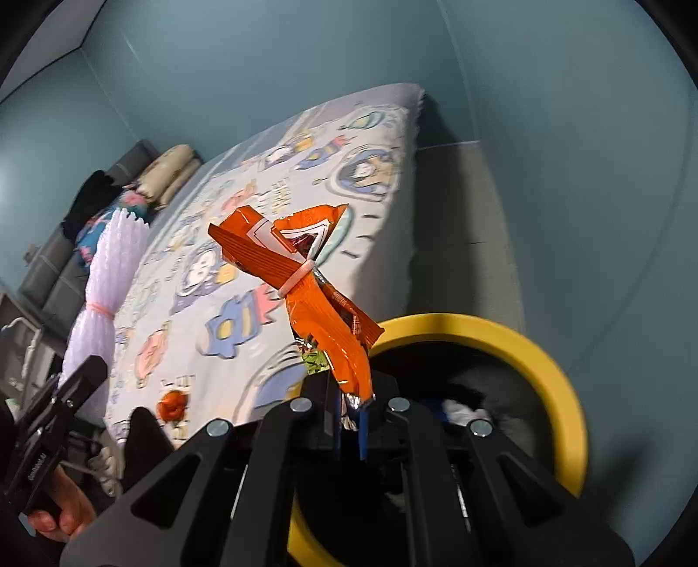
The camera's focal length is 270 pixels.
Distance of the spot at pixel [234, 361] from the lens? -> 0.388 meters
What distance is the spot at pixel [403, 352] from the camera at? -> 0.249 meters
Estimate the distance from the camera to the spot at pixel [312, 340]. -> 0.108 meters
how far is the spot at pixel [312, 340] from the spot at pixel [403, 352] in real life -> 0.162 meters
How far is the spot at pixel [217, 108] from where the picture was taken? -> 1.479 meters
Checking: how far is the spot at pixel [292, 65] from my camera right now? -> 1.188 meters
